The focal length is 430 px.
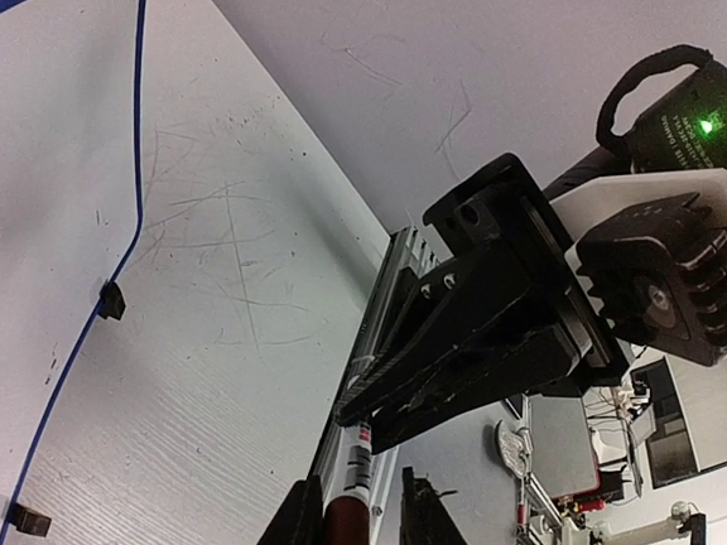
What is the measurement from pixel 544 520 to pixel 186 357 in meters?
0.839

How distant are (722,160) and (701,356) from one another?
0.301 feet

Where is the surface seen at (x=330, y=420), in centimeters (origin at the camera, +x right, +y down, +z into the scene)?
(-3.5, 15.6, 43.5)

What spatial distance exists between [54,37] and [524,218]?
0.194 m

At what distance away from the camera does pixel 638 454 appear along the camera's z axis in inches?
79.90

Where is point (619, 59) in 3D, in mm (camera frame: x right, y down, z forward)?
(358, -300, 480)

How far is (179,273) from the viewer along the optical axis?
351 mm

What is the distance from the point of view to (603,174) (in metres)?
0.177

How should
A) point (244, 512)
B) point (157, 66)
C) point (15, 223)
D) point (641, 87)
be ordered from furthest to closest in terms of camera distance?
1. point (641, 87)
2. point (157, 66)
3. point (244, 512)
4. point (15, 223)

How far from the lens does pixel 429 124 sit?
61.5 centimetres

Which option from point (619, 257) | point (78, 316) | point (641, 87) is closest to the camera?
point (619, 257)

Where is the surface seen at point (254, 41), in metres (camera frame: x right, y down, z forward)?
(-0.171, -0.361, 0.591)

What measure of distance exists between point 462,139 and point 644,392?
2.636 meters

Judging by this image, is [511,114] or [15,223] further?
[511,114]

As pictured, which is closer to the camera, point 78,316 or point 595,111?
point 78,316

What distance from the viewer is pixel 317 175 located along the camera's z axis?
596 millimetres

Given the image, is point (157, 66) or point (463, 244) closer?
point (463, 244)

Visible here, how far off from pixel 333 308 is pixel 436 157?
296 mm

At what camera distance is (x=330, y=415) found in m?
0.438

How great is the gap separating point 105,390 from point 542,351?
10.89 inches

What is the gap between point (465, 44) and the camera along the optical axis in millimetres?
535

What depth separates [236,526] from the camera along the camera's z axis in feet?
0.967

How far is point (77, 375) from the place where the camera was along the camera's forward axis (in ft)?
0.802
